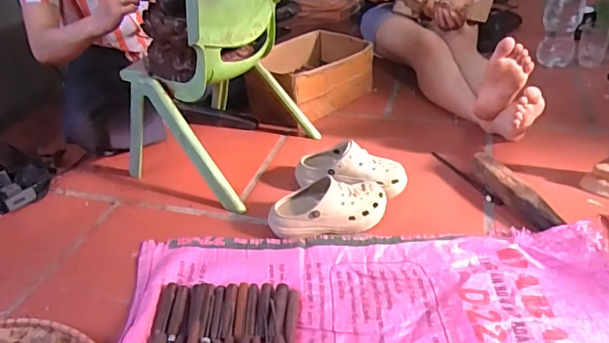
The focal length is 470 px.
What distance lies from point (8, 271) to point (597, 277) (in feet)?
3.450

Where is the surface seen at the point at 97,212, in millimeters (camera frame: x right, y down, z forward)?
(-467, 92, 1048)

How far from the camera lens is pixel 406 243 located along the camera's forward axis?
904 mm

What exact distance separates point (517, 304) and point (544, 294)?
4.8cm

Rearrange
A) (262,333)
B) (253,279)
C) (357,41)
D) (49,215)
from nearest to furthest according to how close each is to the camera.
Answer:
(262,333)
(253,279)
(49,215)
(357,41)

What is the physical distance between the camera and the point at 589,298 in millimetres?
764

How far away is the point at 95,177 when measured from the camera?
3.891 feet

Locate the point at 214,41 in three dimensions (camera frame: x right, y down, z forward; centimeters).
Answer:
(-17.7, -25.4, 92.5)

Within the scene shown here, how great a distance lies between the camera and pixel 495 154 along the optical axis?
3.758 ft

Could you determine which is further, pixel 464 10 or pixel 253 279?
pixel 464 10

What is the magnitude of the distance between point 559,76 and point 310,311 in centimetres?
115.7

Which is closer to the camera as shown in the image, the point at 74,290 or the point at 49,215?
the point at 74,290

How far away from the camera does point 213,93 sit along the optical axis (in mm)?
1348

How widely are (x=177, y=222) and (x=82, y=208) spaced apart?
24.9cm

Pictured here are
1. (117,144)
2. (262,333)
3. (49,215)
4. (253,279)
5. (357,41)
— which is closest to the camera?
(262,333)

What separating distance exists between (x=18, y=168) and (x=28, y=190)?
13.4cm

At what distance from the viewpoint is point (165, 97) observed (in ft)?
3.241

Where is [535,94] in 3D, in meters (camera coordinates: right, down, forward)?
(0.482, -0.162, 1.025)

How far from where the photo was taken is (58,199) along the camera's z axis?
111.1 cm

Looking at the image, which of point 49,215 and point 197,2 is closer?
point 197,2

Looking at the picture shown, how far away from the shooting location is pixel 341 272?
0.844m

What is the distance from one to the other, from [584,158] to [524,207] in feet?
0.924

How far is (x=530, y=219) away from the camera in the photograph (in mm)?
910
